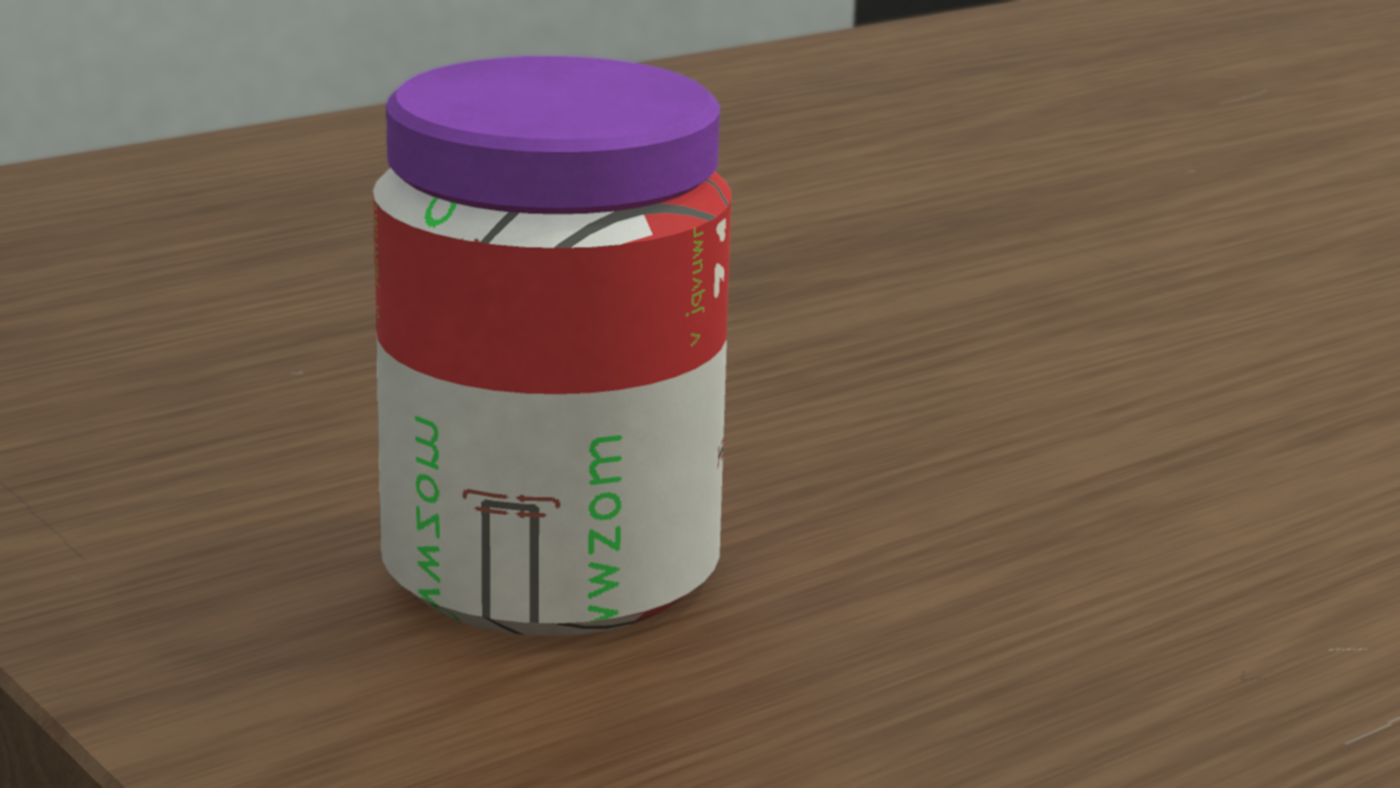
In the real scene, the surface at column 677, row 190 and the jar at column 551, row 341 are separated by 0.038 m, point to point.
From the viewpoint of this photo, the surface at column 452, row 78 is 0.520 m away.
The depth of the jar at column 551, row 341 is 0.491 m.
